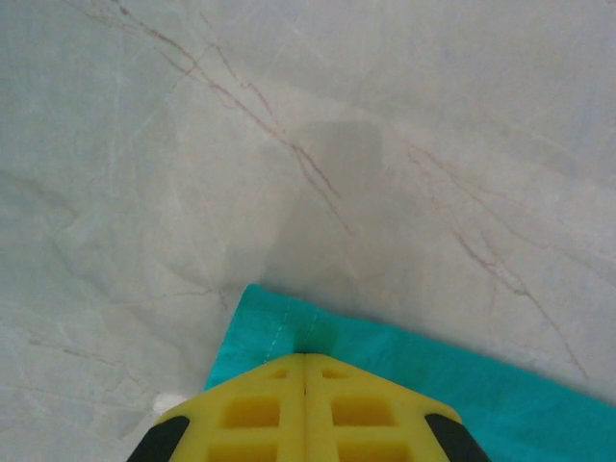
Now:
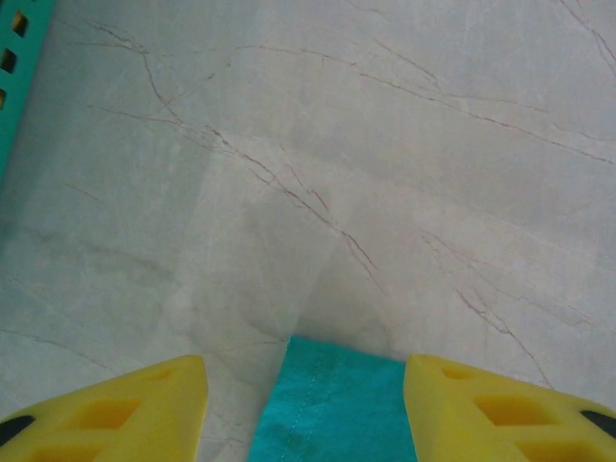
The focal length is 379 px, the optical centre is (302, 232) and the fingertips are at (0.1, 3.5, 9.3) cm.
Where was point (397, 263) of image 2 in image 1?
[369, 191]
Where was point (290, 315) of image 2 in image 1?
[221, 259]
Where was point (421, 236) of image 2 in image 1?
[406, 152]
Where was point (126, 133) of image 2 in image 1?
out of view
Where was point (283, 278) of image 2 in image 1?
[210, 209]
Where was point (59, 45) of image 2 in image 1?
out of view
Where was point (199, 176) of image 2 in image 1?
[92, 63]
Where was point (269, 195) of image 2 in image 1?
[189, 91]
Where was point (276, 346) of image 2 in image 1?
[204, 298]
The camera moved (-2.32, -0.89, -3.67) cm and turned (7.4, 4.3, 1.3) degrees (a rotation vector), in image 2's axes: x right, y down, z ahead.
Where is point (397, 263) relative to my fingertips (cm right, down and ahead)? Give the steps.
Match in image 1: (369, 191)
Lens distortion: small
Corrected for the turn = (369, 191) rotated by (-7.4, -4.3, -1.3) degrees = (339, 239)
Parallax in x = 339 - 397 = -58 px
Pixels from centre = 339 - 302 = 37 px
Depth = (focal length * move right - pixels from centre * move ahead) / parallax = (379 * (-2.32) - 37 * (-3.67)) / (-58) = (-879.28 - (-135.79)) / (-58) = -743.49 / (-58) = 12.8 cm
Right of the camera = (x - centre x) * depth / focal length = (397 - 302) * 12.8 / 379 = 3.2 cm
Down from the camera = (y - centre y) * depth / focal length = (263 - 232) * 12.8 / 379 = 1.0 cm
From the fingertips = (right, down, depth) - fingertips = (3.2, 1.0, 12.8) - (0.1, 3.5, 9.3) = (3.1, -2.5, 3.5) cm
If I closed now, would that point be between the fingertips? no
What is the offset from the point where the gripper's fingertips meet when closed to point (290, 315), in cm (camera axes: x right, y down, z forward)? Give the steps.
Match in image 1: (221, 259)
Lens distortion: small
Corrected for the turn = (221, 259) rotated by (-7.4, -4.3, -1.3) degrees = (190, 312)
Parallax in x = 190 - 290 = -100 px
Pixels from centre = 190 - 302 = -112 px
Depth = (focal length * move right - pixels from centre * move ahead) / parallax = (379 * (-2.32) - (-112) * (-3.67)) / (-100) = (-879.28 - 411.04) / (-100) = -1290.32 / (-100) = 12.9 cm
Right of the camera = (x - centre x) * depth / focal length = (290 - 302) * 12.9 / 379 = -0.4 cm
Down from the camera = (y - centre y) * depth / focal length = (315 - 232) * 12.9 / 379 = 2.8 cm
From the fingertips = (right, down, depth) - fingertips = (-0.4, 2.8, 12.9) - (0.1, 3.5, 9.3) = (-0.5, -0.7, 3.6) cm
If I closed now, would that point be between the fingertips? no
